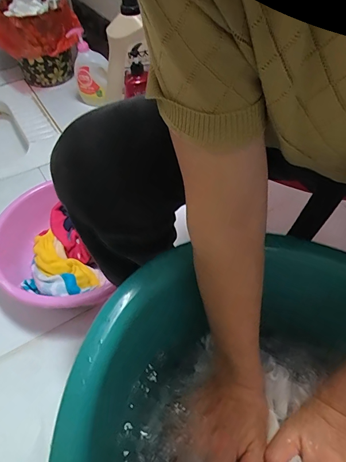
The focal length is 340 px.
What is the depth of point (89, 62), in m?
1.083
